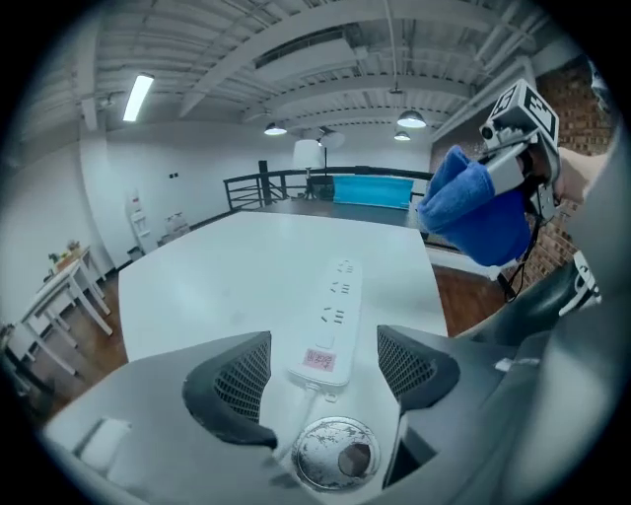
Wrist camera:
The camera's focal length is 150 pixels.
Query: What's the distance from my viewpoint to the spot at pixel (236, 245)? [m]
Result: Depth: 0.374 m.
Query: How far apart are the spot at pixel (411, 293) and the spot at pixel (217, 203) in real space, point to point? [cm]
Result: roughly 443.3 cm
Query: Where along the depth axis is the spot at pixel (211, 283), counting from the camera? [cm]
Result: It's 24.0 cm away.
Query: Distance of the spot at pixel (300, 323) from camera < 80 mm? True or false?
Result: false
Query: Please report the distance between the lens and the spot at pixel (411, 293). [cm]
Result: Looks like 19.0 cm.
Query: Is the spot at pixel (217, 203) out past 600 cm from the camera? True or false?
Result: false
